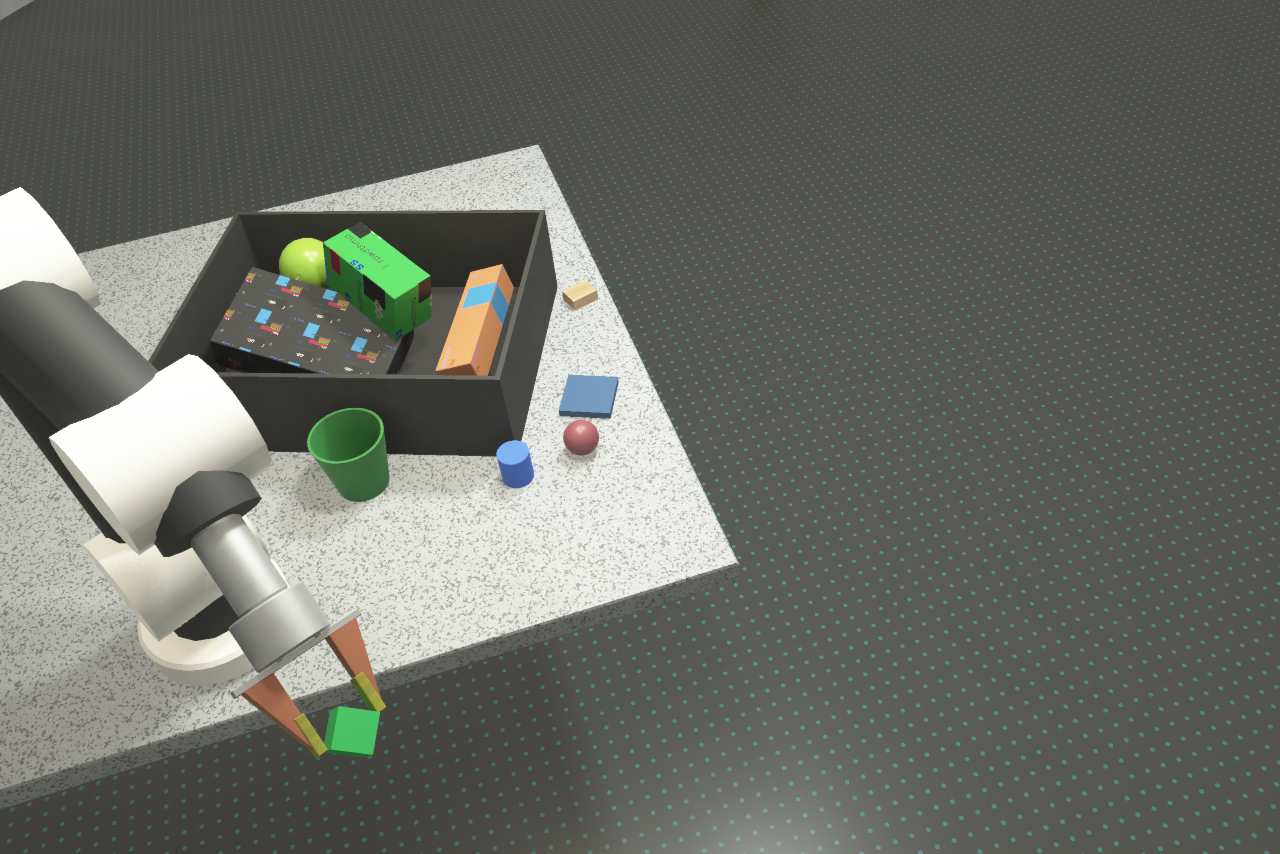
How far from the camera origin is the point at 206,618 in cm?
103.0

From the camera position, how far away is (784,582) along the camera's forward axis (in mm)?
1968

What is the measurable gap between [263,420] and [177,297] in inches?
14.39

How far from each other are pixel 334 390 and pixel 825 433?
124.5 centimetres

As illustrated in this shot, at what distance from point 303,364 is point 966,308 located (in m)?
1.631

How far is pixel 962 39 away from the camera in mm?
3256

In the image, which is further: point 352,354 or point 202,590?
point 352,354

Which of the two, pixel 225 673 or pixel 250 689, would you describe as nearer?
pixel 250 689

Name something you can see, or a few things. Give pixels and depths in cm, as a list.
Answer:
- cube [351, 731]: 84.7 cm
- cup [348, 443]: 121.7 cm

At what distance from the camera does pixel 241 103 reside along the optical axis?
3.327 metres

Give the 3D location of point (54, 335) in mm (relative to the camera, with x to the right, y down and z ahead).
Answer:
(-445, -70, 836)

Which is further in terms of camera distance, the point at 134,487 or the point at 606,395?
the point at 606,395

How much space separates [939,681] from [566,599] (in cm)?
94.6

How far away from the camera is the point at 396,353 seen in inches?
50.52

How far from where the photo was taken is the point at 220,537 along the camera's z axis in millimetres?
844

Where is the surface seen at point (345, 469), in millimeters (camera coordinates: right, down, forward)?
(-308, 44, 1149)

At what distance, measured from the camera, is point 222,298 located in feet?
4.451

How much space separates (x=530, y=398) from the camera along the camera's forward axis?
1289 mm
